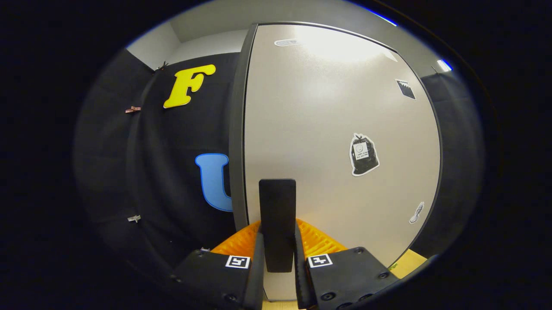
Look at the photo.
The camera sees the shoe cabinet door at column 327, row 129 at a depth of 14 centimetres.
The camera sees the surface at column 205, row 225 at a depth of 56 centimetres.
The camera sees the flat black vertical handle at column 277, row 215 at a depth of 11 centimetres.
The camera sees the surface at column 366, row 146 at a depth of 14 centimetres.
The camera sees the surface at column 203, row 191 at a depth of 57 centimetres.
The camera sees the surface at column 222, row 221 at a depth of 58 centimetres.
